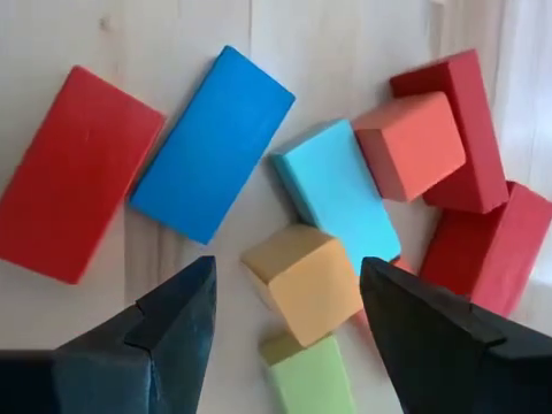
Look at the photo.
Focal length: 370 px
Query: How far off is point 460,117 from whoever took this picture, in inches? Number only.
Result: 5.4
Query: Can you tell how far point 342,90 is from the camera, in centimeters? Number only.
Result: 15.1
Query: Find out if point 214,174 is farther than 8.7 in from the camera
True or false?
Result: false
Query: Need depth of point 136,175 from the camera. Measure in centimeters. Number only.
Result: 12.0
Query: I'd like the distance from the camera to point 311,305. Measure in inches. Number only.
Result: 4.9
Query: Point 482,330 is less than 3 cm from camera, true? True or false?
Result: false
